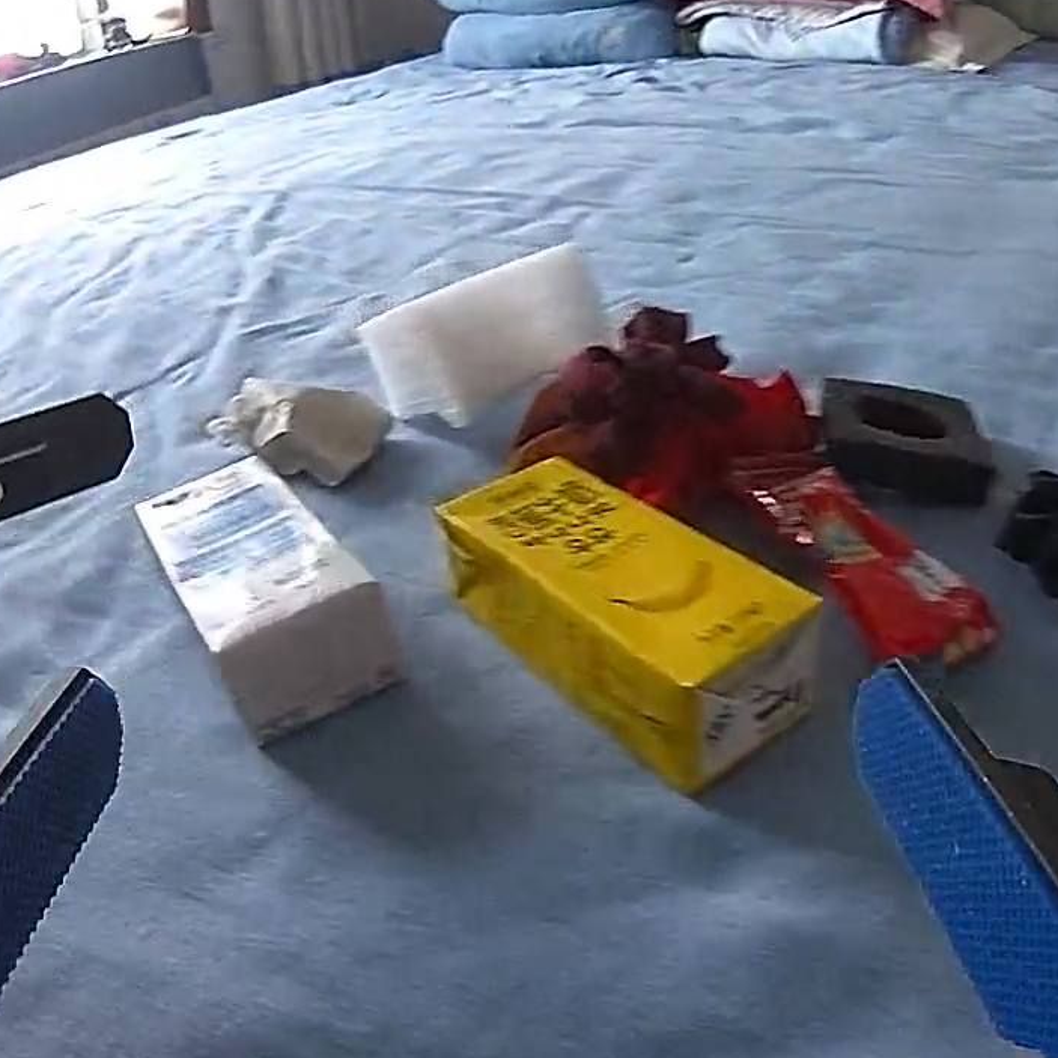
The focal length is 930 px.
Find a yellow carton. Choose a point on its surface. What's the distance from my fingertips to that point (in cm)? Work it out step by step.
Where the fingertips would meet: at (488, 671), depth ~ 12.9 cm
Yellow carton: at (628, 607), depth ~ 23.5 cm
Forward = object depth - fingertip depth = 23.5 - 12.9 = 10.6 cm
Right of the fingertips ~ 3.7 cm
Down from the fingertips ~ 1.3 cm
Straight-line distance = sqrt(forward**2 + right**2 + down**2) = sqrt(10.6**2 + 3.7**2 + 1.3**2) = 11.3 cm
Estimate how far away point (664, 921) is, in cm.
18.6
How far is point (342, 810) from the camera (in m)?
0.23
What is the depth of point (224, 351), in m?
0.56
